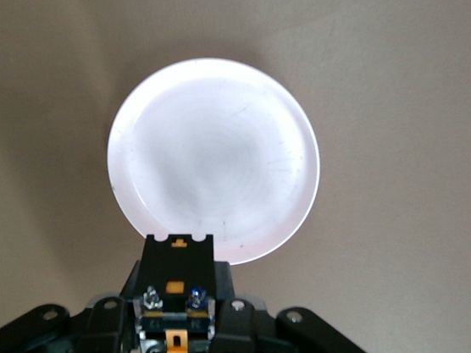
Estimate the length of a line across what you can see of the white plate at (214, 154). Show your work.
True span ≈ 18.4 cm
Edges: (114, 123), (316, 191)
Span in the image = √((316 - 114)² + (191 - 123)²) = 213 px
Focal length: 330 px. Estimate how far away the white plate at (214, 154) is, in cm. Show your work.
Distance from the camera = focal length · true span / span in the image = 330 · 18.4 / 213 = 28.5 cm
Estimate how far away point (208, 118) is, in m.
0.29
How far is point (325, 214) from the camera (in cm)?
29.5
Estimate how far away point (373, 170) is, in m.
0.28
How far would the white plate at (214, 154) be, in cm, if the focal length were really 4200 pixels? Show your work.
Distance from the camera = focal length · true span / span in the image = 4200 · 18.4 / 213 = 362.8 cm
